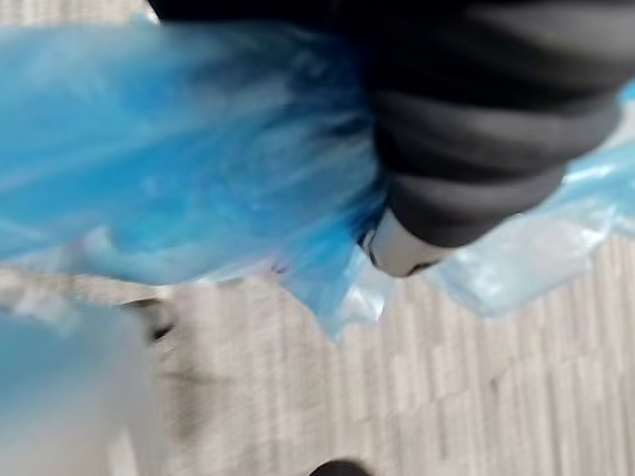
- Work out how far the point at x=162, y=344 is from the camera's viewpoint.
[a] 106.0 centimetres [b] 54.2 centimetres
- [b] 54.2 centimetres
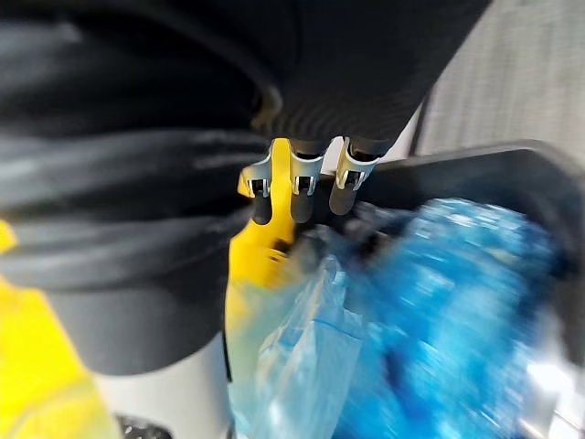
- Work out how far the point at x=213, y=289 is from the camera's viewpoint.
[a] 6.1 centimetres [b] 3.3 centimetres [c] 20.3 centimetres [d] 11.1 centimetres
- [a] 6.1 centimetres
